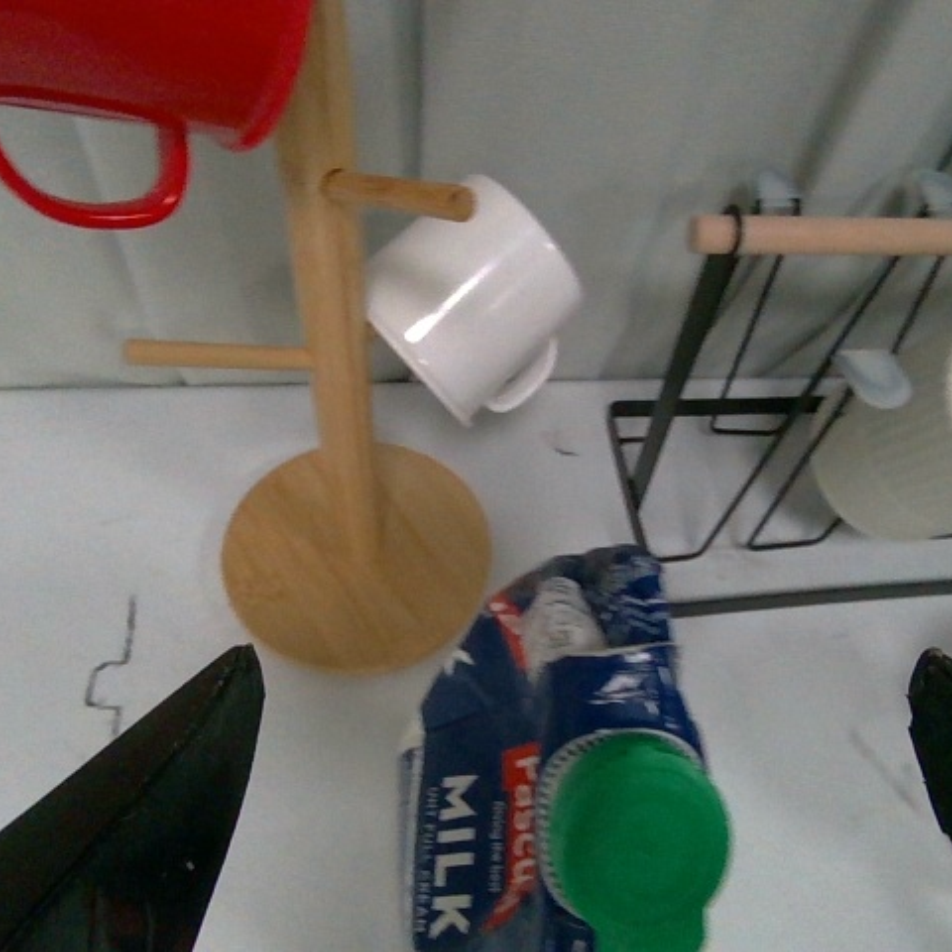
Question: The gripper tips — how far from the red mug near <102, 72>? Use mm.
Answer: 138

